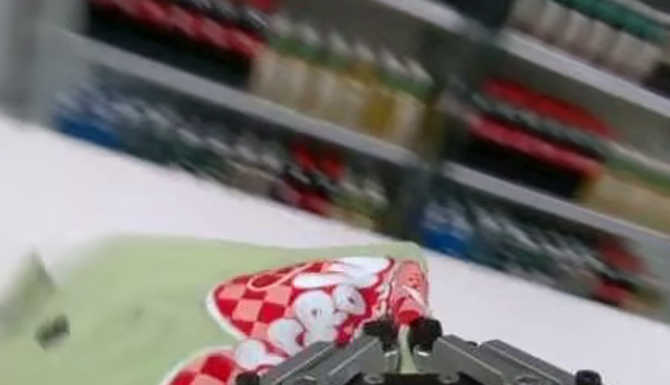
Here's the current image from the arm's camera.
Figure out whether pixel 218,111 or pixel 151,47 is nearer the camera. Answer in a sentence.
Pixel 151,47 is the nearer one.
What's the camera's distance to pixel 206,49? In m, please. A rough figure will do. Answer in a sentence.
Its depth is about 1.3 m.
the depth at pixel 100,72? In m, please. A rough figure will do. Tell me briefly.
1.5 m, roughly.
Can you tell how far pixel 656,77 is from the camera? In m, please. A rough figure will do. Answer in a sentence.
The camera is 1.4 m from pixel 656,77.
What's the depth to pixel 70,109? In m, please. A rough figure will do. Tell me briefly.
Roughly 1.3 m from the viewpoint.
How far from the camera would you say pixel 175,122 is? In m, please. A rough figure will do. Tell me briefly.
About 1.4 m from the camera.
Estimate, in the real 3D scene, the distance from pixel 206,49 to pixel 218,111. In m, please. A rough figure will do. Tell me briefly.
About 0.3 m.
